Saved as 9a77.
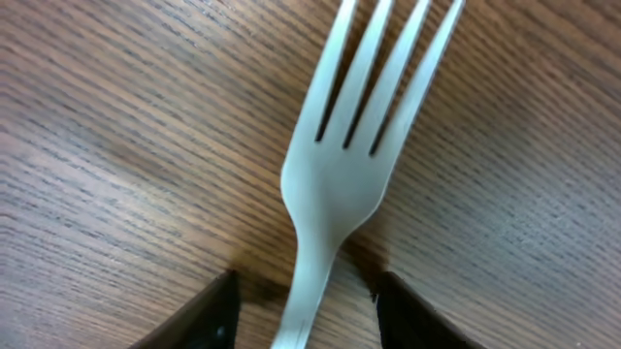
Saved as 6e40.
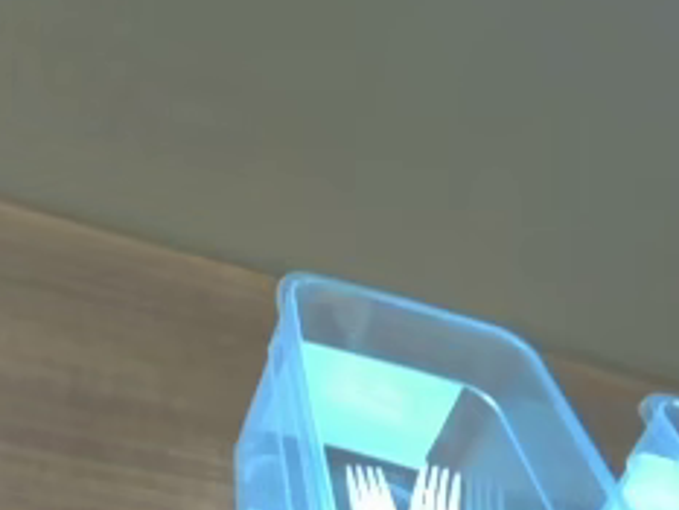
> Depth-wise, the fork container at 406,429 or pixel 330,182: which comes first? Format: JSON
{"answer": "fork container at 406,429"}
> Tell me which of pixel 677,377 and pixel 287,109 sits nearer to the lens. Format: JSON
{"answer": "pixel 287,109"}
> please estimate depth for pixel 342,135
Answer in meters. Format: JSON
{"answer_m": 0.633}
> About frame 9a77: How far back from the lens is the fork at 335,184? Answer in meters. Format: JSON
{"answer_m": 0.086}
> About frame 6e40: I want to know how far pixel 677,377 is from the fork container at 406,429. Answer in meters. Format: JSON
{"answer_m": 0.346}
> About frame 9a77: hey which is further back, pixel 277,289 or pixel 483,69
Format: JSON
{"answer": "pixel 277,289"}
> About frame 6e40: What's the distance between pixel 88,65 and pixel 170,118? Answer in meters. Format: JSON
{"answer_m": 0.062}
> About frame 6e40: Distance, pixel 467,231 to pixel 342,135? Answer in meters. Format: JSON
{"answer_m": 0.116}
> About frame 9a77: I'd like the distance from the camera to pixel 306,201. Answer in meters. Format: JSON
{"answer_m": 0.087}
